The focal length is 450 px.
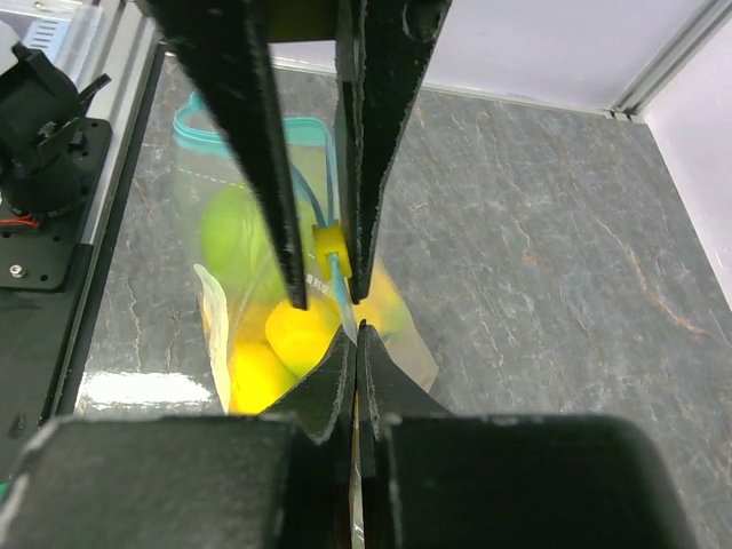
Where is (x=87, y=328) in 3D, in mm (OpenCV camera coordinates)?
(-239, 46, 383)

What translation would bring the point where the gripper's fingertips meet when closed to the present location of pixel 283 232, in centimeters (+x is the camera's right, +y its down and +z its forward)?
(-1.8, -3.2, -3.6)

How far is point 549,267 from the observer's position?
0.517 m

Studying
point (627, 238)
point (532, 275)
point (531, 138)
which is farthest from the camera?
point (531, 138)

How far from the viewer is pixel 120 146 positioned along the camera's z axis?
1.549 ft

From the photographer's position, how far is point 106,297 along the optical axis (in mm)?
397

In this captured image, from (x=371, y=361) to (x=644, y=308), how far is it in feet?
1.719

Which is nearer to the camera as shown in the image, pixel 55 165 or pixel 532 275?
pixel 55 165

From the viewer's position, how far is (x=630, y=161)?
0.638m

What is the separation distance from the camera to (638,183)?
0.619m

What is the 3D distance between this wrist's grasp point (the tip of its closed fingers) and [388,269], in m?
0.324

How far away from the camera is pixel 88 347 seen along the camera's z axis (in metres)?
0.377

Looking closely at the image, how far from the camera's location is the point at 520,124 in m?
0.624

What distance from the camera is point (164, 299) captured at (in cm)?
40.7

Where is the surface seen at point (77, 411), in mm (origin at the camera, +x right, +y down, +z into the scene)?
(-228, 108, 352)

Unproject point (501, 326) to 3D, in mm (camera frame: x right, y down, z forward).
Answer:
(144, 53, 467)

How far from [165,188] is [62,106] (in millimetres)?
132

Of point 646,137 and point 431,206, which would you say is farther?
point 646,137

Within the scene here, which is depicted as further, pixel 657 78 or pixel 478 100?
pixel 657 78

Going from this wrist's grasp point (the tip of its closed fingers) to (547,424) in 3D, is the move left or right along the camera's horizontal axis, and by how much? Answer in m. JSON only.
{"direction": "right", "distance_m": 0.016}

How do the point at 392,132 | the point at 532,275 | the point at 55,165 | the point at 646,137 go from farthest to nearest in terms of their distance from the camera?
the point at 646,137 > the point at 532,275 > the point at 55,165 > the point at 392,132

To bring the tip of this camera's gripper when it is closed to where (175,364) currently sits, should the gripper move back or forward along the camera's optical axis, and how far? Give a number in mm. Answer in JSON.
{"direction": "forward", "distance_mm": 234}

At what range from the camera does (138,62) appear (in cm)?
53.3

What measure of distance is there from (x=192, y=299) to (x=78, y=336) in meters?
0.097

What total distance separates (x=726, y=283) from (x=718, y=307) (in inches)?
1.64

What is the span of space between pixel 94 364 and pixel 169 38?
1.204 feet

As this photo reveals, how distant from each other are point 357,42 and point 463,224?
0.450 metres
